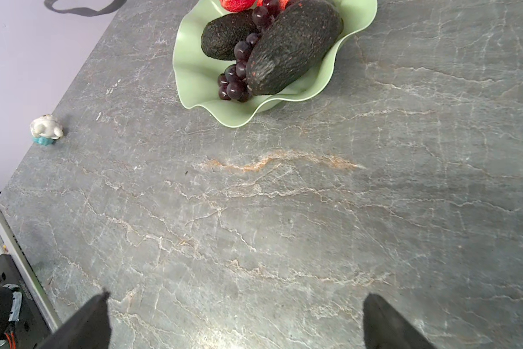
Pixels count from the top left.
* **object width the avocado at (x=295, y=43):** 5cm
